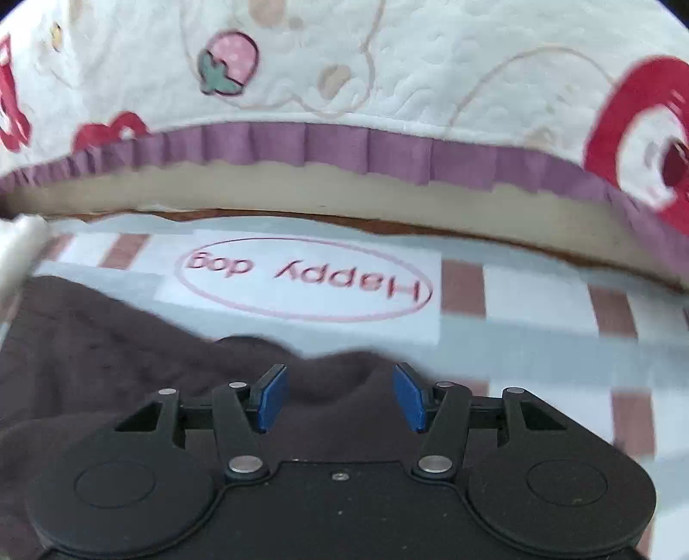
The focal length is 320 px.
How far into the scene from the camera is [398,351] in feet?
0.831

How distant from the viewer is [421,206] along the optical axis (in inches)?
12.23

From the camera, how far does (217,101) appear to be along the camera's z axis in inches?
9.82

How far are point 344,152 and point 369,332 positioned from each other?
162 millimetres

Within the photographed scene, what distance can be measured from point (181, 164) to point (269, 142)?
0.424ft

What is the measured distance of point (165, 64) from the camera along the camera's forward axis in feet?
0.707

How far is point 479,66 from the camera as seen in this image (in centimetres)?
17.7

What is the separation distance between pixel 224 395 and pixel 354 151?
0.805 ft

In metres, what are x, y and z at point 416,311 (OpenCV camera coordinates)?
(0.063, 0.010, 0.275)

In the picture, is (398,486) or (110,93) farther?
(110,93)

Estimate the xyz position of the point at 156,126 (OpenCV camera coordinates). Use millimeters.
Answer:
(-210, -194, 277)

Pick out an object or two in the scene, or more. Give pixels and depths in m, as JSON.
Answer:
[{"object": "checked sheet", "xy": [538, 293], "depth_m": 0.279}]

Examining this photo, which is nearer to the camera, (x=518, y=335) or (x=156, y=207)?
(x=518, y=335)

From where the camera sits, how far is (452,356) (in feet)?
0.813

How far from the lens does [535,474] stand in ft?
0.161

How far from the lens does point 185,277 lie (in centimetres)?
30.9

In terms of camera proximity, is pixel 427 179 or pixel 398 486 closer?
pixel 398 486

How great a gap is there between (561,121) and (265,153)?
0.901ft
